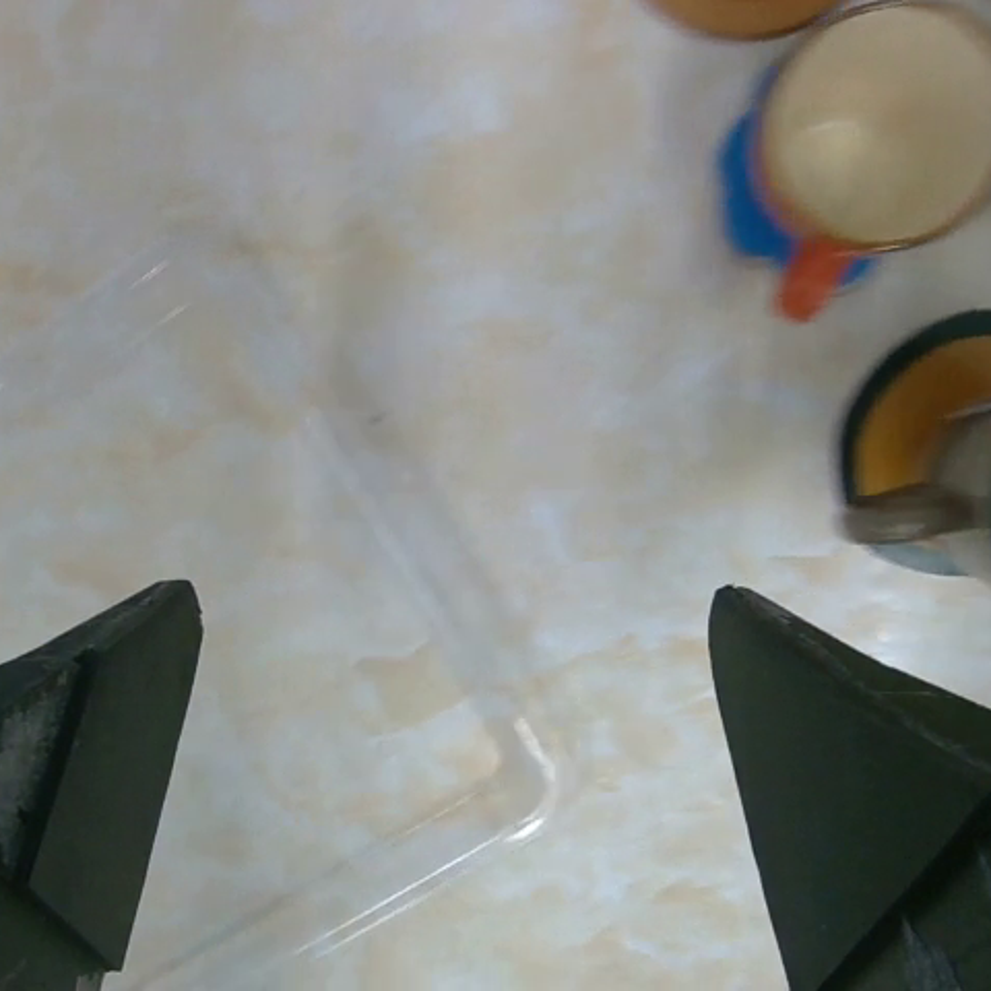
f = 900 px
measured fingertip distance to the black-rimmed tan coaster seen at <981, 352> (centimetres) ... 23
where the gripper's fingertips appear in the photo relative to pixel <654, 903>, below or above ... above
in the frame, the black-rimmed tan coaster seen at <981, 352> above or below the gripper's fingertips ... above
